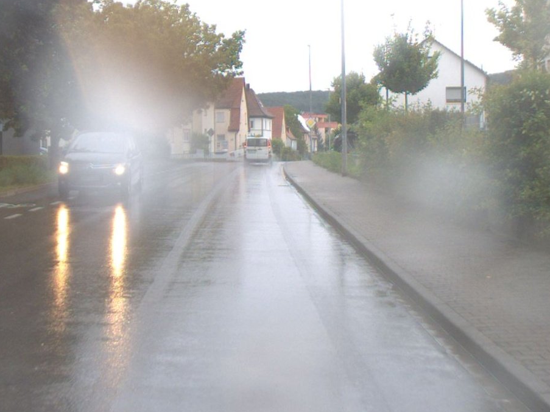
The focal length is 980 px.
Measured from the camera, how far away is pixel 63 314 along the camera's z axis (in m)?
8.28

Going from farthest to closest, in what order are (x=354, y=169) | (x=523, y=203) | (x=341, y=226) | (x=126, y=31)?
(x=126, y=31) → (x=354, y=169) → (x=341, y=226) → (x=523, y=203)

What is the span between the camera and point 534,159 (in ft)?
42.3

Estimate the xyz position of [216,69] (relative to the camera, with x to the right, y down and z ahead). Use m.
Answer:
(-4.25, -9.46, 70.86)

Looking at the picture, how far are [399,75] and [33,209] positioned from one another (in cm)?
2211

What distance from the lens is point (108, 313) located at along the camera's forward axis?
8.46m

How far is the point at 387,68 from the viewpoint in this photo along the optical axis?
1566 inches

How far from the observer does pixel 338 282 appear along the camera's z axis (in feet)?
34.4

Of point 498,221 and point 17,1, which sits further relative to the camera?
point 17,1

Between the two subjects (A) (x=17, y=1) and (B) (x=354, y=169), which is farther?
(B) (x=354, y=169)

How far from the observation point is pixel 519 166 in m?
13.0

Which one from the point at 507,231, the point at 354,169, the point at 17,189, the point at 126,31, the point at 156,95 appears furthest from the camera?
the point at 156,95

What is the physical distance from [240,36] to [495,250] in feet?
196

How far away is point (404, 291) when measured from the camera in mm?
10102

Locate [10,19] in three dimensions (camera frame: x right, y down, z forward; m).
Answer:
(-6.76, -4.55, 24.77)

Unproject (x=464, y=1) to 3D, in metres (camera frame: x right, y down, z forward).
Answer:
(7.37, -7.60, 38.01)

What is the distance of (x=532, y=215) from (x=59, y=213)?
2499cm

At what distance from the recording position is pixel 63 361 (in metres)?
6.66

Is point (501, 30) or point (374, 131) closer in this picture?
point (501, 30)

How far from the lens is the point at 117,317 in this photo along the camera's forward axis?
8.32 m

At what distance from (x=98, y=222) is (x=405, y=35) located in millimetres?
18786

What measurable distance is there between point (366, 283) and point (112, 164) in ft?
51.9

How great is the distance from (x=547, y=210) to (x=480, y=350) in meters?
5.10
